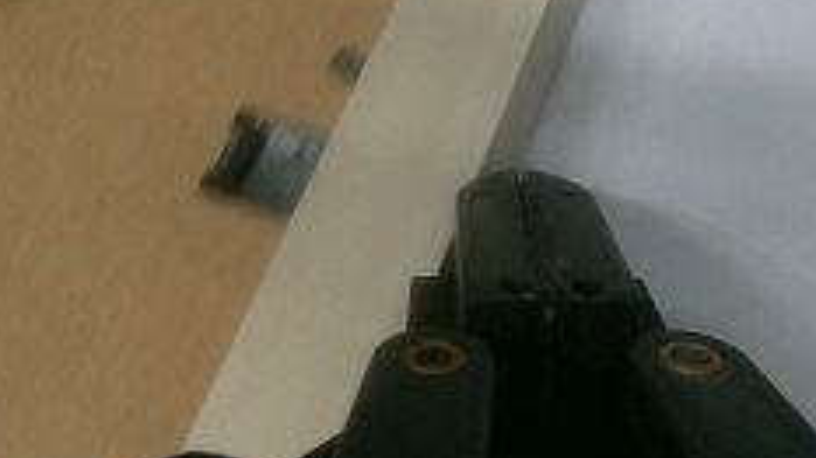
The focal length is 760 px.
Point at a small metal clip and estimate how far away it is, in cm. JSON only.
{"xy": [271, 155], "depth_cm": 13.9}
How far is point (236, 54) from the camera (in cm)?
15.9
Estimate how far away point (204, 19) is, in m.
0.16
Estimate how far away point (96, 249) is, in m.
0.15
